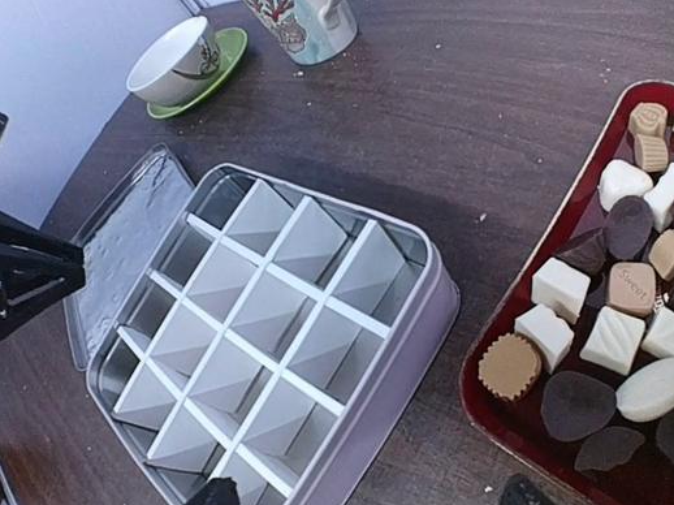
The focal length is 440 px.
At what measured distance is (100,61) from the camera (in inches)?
23.97

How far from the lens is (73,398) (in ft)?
1.135

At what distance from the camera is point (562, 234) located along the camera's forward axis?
21.0cm

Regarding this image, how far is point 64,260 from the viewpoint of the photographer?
26.7cm

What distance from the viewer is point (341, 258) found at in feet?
0.925

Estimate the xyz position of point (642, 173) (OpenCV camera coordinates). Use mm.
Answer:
(164, -44, 196)

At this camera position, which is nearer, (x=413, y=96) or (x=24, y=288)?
(x=24, y=288)

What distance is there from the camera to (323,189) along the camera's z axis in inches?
12.53

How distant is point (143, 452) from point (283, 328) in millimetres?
116

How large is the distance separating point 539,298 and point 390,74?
233 mm

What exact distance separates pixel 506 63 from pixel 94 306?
1.398 ft

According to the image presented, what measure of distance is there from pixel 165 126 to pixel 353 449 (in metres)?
0.437

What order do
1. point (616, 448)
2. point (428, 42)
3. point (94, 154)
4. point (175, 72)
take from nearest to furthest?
1. point (616, 448)
2. point (428, 42)
3. point (175, 72)
4. point (94, 154)

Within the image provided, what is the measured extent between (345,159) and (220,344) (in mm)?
165

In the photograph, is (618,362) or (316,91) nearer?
(618,362)

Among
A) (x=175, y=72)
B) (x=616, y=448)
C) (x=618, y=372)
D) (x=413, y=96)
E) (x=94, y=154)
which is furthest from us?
(x=94, y=154)

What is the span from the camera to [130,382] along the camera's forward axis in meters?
0.248

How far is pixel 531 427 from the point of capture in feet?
0.598

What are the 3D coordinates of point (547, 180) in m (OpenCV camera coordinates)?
(0.126, -0.044, 0.242)

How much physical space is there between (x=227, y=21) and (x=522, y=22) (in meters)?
0.434

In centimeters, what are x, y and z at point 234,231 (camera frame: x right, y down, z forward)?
(-6.4, -1.4, 27.2)

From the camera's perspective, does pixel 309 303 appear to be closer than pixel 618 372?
No

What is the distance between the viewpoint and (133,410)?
0.248 meters
